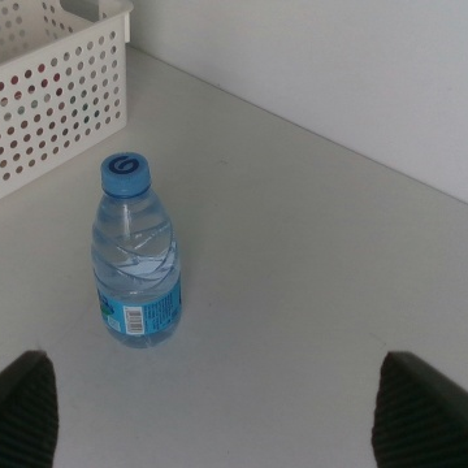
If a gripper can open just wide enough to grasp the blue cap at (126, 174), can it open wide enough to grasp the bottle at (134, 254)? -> no
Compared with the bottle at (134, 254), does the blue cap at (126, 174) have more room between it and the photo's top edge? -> no
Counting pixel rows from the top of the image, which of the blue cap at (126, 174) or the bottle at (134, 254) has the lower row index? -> the blue cap
